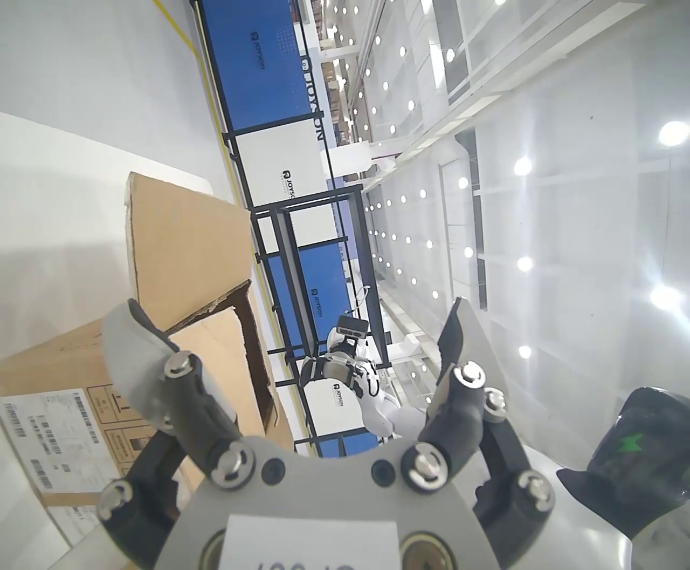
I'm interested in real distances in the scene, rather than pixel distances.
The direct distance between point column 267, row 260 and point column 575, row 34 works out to 4.89 meters.
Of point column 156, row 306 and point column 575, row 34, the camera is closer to point column 156, row 306.
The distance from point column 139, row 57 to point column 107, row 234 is 2.06 meters.
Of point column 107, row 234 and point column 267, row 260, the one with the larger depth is point column 267, row 260.
